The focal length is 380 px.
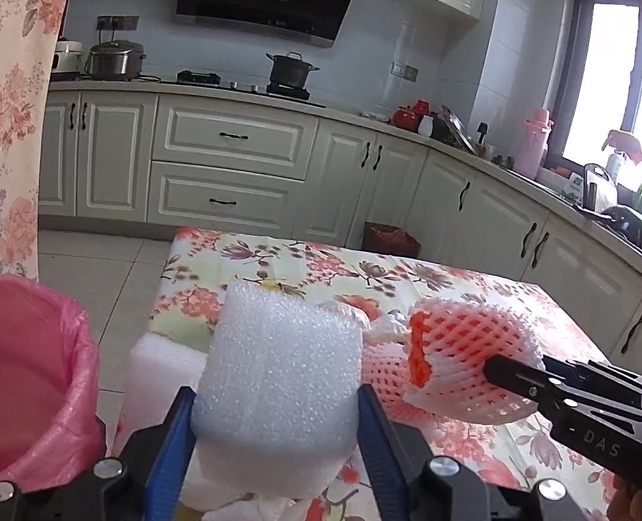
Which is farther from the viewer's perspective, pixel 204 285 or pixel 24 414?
pixel 204 285

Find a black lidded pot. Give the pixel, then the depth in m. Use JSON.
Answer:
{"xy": [293, 68], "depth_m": 1.757}

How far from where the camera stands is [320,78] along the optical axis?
2061 millimetres

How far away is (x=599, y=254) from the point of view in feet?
2.868

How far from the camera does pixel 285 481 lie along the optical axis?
0.374ft

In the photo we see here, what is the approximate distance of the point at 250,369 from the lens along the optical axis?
112mm

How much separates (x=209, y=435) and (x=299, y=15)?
2180 millimetres

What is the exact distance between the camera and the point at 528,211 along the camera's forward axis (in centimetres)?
117.3

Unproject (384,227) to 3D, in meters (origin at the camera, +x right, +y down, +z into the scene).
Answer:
(0.331, -0.171, 1.952)

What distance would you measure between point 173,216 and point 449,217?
1289mm

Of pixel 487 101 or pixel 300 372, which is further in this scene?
pixel 487 101

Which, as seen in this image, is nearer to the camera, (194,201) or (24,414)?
(24,414)

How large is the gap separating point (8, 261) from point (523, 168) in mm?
2090

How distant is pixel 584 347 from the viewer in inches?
23.87

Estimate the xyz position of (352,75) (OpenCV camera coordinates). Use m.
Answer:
(0.214, -1.112, 2.095)

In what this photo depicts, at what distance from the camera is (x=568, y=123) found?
1645 millimetres

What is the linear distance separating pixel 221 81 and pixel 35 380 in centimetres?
199.2

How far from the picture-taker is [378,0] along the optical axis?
6.268 feet
